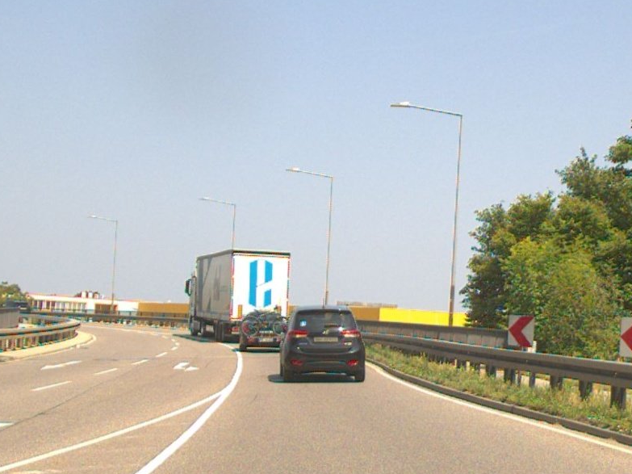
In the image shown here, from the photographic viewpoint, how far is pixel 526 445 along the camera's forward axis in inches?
581

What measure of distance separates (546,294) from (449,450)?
64.9 ft

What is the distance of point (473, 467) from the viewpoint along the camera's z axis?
12635 millimetres

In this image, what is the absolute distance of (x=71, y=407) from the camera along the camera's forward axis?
20884mm

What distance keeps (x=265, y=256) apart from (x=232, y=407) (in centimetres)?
3660

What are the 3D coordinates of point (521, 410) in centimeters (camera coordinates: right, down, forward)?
(305, 246, 1913)

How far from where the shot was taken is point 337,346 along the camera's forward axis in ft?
88.9

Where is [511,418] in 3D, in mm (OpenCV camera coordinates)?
(2813, 2498, 18600)

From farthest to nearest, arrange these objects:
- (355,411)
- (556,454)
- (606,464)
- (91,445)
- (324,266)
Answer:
(324,266)
(355,411)
(91,445)
(556,454)
(606,464)

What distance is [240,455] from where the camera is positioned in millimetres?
13813

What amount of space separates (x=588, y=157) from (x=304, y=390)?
22.3 metres

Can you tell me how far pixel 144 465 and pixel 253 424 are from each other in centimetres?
475

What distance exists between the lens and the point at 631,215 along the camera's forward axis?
148 ft

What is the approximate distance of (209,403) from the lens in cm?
2191

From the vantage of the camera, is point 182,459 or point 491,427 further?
point 491,427

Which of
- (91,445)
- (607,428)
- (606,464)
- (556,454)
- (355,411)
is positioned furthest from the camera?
(355,411)

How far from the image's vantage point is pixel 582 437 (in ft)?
51.8

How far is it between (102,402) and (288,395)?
3.84 metres

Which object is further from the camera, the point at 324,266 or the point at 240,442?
the point at 324,266

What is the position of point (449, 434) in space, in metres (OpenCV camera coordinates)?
(1.66, 2.35, 16.08)

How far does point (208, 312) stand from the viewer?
65.7m

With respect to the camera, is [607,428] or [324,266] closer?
[607,428]

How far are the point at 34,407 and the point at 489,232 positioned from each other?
29668mm
